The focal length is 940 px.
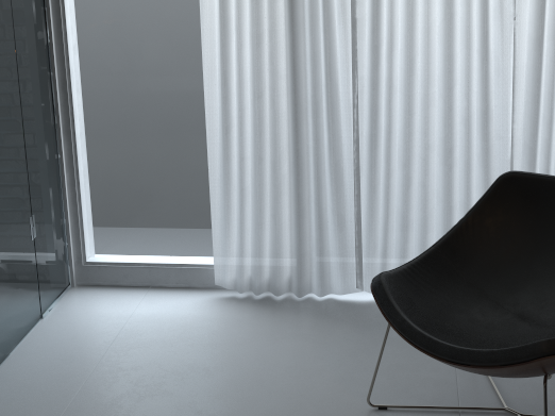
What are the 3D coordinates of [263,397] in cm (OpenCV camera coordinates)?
(-5, 63, 323)

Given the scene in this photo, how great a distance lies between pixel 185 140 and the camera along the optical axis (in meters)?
4.00

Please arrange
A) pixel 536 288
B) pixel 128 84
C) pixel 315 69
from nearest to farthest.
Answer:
1. pixel 536 288
2. pixel 315 69
3. pixel 128 84

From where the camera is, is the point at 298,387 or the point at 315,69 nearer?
the point at 298,387

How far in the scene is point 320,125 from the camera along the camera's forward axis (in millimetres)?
3780

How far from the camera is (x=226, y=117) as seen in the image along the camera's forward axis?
149 inches

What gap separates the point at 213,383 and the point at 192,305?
68 cm

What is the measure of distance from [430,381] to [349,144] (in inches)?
39.5

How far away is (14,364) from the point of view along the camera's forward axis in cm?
352

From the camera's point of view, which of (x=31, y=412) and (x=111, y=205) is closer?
(x=31, y=412)

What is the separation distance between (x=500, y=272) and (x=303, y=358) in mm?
791

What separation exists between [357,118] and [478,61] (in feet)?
1.71

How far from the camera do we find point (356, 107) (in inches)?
147

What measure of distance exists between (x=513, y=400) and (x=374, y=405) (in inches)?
18.0

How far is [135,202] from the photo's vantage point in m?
4.12

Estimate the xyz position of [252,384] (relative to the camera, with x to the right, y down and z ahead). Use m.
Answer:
(-0.09, 0.61, 3.32)

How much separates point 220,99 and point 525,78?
3.97 feet

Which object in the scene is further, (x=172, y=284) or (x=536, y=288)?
(x=172, y=284)

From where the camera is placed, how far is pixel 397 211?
386 cm

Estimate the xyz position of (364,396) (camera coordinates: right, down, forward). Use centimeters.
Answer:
(29, 63, 322)

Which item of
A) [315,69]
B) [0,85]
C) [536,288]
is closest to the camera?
[536,288]

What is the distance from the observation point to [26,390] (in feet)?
10.9

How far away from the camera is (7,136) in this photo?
3507mm
